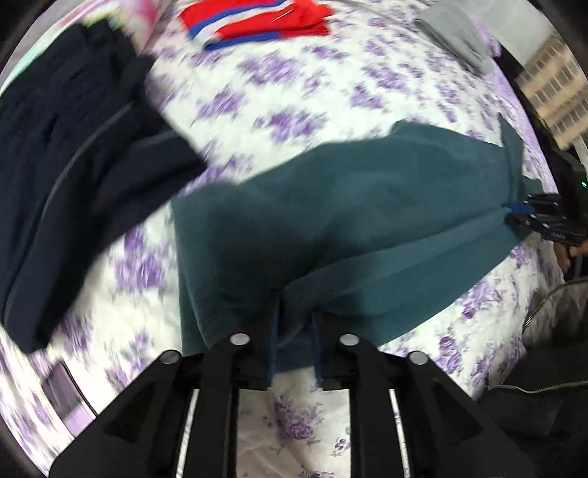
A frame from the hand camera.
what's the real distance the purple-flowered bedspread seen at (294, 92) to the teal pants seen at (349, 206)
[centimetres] 15.0
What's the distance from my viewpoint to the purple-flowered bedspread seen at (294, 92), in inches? 7.9
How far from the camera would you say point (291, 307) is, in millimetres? 109
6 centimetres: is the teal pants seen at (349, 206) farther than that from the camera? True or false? True
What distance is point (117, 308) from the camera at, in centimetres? 11.7
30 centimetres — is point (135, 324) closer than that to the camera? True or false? True
